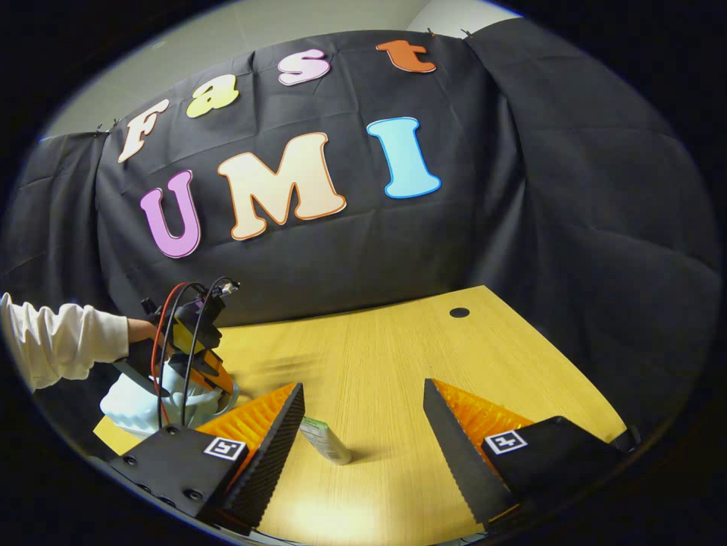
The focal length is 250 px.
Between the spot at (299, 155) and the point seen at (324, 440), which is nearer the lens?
Going with the point seen at (324, 440).
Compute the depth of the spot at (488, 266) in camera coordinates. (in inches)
Approximately 29.5 inches.
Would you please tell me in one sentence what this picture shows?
A gripper with two black and orange fingers is held over a light wooden table, while a person's hand holds another device on the left in front of a black cloth backdrop.
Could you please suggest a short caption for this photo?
Gripper view of a wooden table
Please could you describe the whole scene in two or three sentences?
This is a fisheye view over a light wooden table, with two black and orange gripper fingers in the foreground and a small pale item with a green end lying between them. On the left, an arm in a white sleeve holds a device with red and black cables over a pale blue object. Behind the table hangs a black cloth with colourful letters spelling "Fast UMI".
